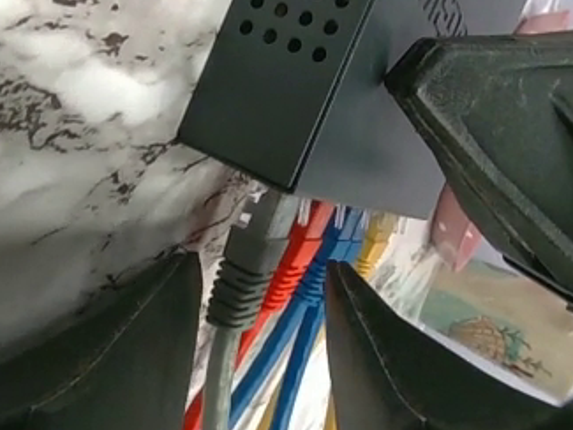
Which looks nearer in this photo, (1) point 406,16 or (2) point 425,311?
(1) point 406,16

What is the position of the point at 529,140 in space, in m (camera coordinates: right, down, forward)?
(0.052, -0.016, 0.148)

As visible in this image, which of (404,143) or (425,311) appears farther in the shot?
(425,311)

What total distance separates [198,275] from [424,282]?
0.43 m

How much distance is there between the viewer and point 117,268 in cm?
12.8

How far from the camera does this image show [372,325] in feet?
0.34

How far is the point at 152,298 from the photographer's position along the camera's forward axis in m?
0.11

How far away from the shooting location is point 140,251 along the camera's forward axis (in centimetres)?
13.3

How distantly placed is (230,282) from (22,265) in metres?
0.05

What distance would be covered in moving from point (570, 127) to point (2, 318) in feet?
0.40

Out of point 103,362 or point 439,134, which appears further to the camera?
point 439,134

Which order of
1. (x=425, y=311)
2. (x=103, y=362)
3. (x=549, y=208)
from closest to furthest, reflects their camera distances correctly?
1. (x=103, y=362)
2. (x=549, y=208)
3. (x=425, y=311)

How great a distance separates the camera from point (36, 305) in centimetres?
11.0

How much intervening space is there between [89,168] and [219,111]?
2.8 cm

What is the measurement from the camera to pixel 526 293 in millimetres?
587

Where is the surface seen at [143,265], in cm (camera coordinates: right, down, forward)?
(-2.8, 1.0, 13.7)

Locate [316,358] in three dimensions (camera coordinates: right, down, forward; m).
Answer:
(0.013, 0.065, 0.315)

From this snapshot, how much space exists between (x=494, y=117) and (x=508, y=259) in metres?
0.07

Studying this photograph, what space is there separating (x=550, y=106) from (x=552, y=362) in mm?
487

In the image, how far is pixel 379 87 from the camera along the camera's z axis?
0.14m

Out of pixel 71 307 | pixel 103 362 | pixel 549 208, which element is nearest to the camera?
pixel 103 362

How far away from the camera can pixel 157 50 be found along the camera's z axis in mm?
110

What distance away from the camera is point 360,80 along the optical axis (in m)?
0.13
